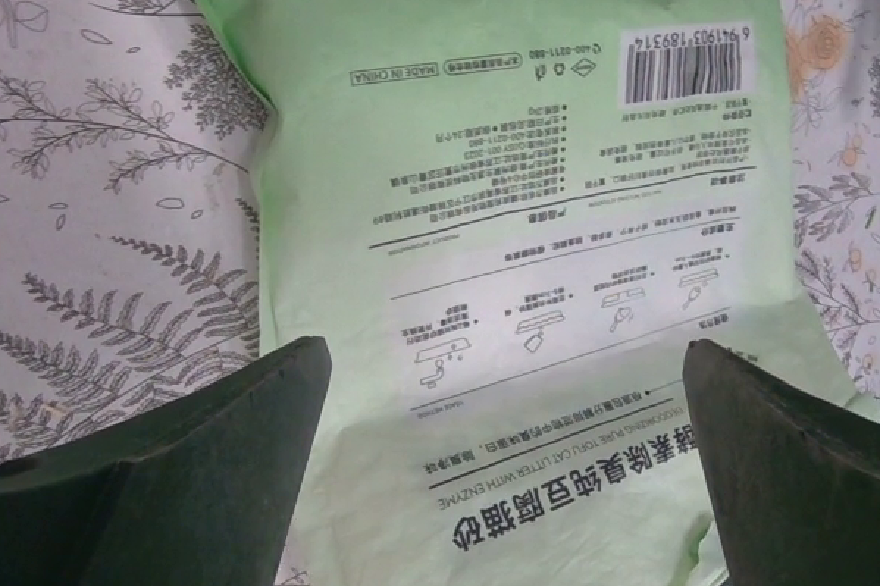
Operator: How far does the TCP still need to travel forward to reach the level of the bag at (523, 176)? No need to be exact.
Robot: 0.11 m
